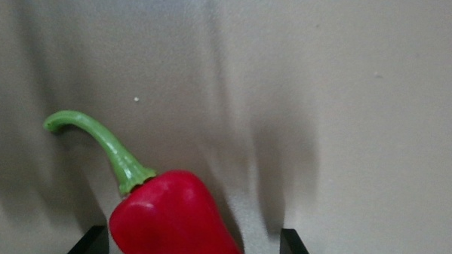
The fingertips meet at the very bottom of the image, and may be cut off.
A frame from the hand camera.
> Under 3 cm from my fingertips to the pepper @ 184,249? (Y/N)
N.
